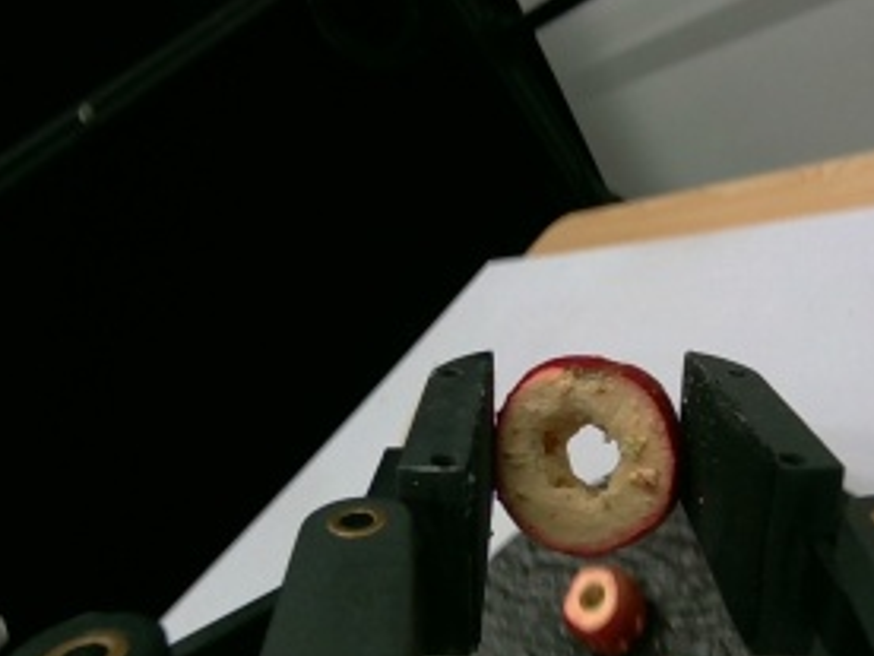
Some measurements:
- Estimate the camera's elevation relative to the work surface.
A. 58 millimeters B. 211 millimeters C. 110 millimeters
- B.
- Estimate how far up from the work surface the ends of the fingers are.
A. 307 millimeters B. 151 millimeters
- B.
